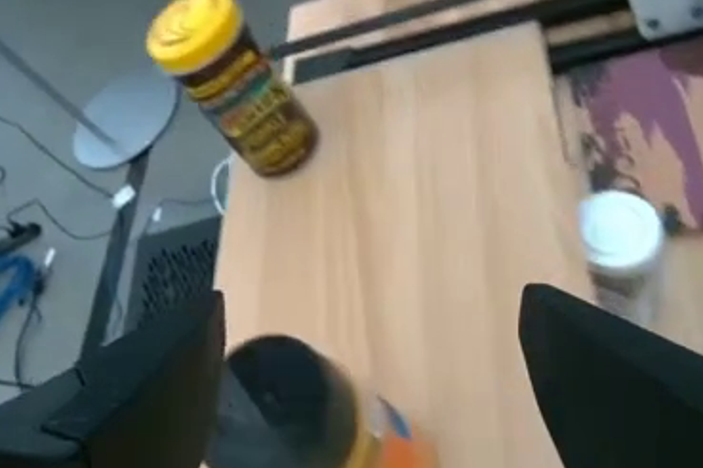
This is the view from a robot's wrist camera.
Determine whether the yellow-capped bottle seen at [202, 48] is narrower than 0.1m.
yep
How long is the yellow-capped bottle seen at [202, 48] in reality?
approx. 0.112m
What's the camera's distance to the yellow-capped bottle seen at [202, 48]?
approx. 0.290m
